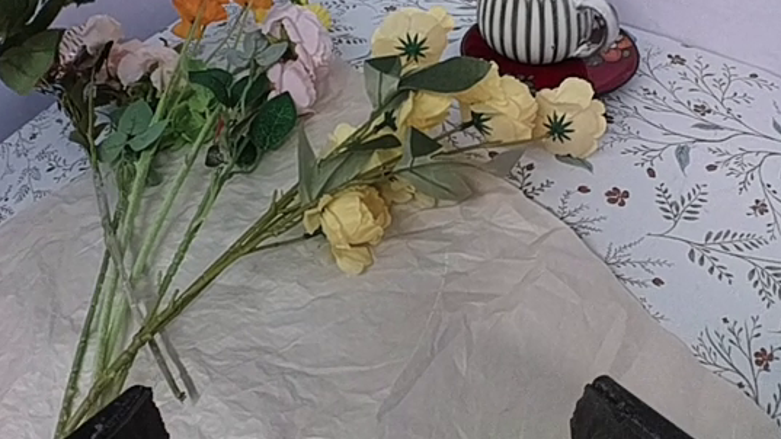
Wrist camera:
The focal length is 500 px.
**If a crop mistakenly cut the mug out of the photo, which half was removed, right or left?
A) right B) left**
A) right

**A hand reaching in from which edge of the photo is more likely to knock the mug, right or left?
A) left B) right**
B) right

